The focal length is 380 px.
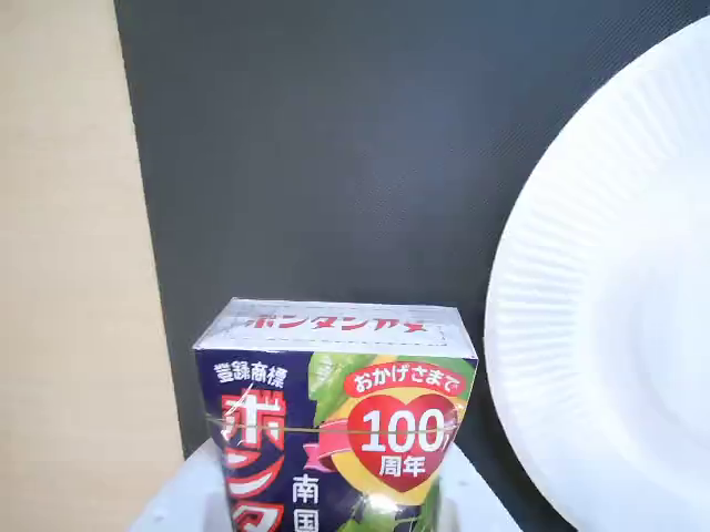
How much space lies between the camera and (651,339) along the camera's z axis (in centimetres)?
11.8

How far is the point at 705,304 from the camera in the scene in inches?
4.47

